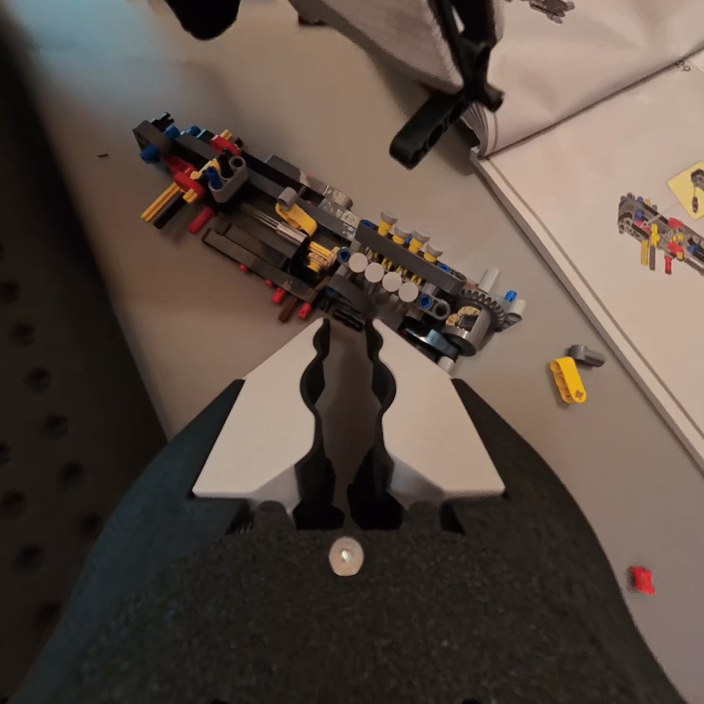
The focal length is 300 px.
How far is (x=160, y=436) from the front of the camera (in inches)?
5.34

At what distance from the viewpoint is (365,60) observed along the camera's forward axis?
0.624 ft

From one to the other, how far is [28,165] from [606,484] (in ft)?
1.086

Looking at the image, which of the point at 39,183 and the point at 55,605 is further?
the point at 39,183

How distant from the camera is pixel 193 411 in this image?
0.477ft

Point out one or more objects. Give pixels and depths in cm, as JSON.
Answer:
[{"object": "chassis", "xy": [323, 236], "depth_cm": 16.5}, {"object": "black beam", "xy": [430, 131], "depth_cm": 8.5}]

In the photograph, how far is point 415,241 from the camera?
12.9cm

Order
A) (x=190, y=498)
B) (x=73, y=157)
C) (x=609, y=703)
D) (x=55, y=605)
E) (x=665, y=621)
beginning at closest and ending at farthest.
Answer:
(x=609, y=703), (x=190, y=498), (x=55, y=605), (x=665, y=621), (x=73, y=157)

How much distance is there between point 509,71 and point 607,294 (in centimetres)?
13.3

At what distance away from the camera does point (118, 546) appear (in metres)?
0.054

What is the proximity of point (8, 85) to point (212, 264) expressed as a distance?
148 millimetres

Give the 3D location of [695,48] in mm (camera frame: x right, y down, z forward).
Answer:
(220, -194, 189)

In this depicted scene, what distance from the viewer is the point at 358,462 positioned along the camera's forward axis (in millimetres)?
145

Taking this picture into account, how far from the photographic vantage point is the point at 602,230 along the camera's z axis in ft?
0.559

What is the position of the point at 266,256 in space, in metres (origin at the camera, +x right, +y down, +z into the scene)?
(-0.045, -0.050, 0.155)

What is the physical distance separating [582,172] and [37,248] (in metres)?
0.292

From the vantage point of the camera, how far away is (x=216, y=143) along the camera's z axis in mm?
148

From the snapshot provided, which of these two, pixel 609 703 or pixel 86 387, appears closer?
pixel 609 703
